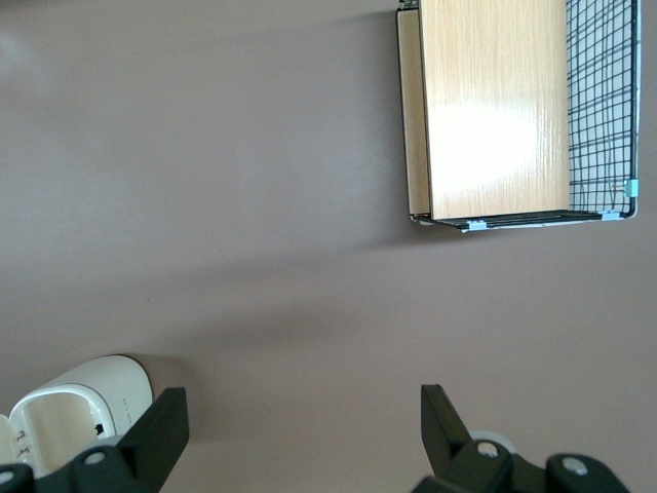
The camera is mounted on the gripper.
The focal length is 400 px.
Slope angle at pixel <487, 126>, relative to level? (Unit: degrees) ~1 deg.
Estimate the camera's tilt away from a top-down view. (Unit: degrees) ~6 deg.
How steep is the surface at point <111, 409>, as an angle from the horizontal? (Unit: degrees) ~87 deg.
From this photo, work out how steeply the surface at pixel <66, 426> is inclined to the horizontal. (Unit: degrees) ~23 deg.
